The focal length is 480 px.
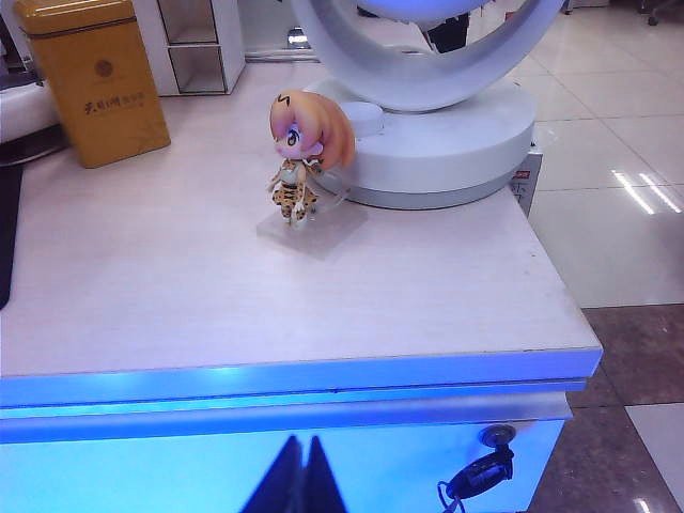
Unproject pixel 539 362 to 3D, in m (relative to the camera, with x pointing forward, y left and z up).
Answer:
(0.269, -0.105, -0.060)

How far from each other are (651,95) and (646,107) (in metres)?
0.207

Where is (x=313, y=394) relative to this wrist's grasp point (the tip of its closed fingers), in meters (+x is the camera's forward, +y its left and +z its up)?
(0.184, 0.011, -0.044)

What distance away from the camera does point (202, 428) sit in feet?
0.960

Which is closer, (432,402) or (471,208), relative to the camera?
(432,402)

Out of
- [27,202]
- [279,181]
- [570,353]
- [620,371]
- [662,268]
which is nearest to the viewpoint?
[570,353]

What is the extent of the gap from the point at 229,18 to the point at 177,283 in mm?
400

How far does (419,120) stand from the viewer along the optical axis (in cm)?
37.9

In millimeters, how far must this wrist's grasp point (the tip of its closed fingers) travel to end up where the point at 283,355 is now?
174

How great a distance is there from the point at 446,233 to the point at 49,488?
0.331 m

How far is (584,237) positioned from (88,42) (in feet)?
5.398

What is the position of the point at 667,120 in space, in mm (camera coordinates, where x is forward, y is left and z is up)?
(2441, -1599, 674)

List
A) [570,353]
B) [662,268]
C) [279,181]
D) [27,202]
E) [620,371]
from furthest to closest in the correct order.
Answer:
[662,268]
[620,371]
[27,202]
[279,181]
[570,353]

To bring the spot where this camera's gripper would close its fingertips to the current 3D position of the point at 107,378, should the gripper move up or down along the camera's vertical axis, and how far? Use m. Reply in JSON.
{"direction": "down", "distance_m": 0.030}

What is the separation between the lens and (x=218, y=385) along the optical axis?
0.270 meters

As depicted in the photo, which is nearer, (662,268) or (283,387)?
(283,387)

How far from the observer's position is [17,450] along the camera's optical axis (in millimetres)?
308

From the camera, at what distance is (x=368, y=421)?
29.9 cm

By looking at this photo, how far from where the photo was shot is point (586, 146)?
2229mm

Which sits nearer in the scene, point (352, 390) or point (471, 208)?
point (352, 390)

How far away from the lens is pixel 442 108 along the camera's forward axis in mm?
392

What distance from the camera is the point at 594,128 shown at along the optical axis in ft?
7.830

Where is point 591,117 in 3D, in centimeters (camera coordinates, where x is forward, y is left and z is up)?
(249.7, -124.4, 70.4)

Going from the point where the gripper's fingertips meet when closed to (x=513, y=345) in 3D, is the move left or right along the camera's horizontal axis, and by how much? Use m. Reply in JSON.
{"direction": "right", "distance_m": 0.099}

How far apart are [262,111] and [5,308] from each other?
0.331 metres

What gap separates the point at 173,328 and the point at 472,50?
29.8cm

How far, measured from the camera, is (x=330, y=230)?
1.174ft
